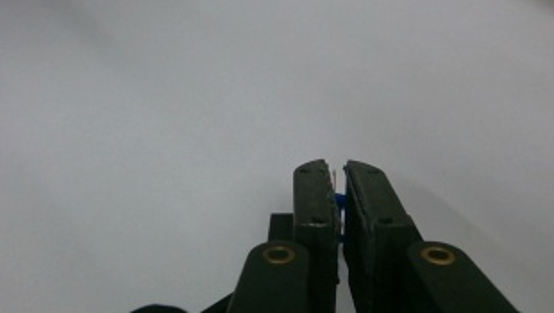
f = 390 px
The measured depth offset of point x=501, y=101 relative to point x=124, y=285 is 2.2 centimeters.
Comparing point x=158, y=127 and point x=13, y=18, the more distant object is point x=13, y=18.
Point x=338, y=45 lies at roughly 16.0 centimeters from the camera.
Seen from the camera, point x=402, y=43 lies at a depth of 15.8 centimeters.
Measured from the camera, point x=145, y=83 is 15.8 centimeters away.
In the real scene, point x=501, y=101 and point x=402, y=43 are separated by 4.5 centimeters, point to point.
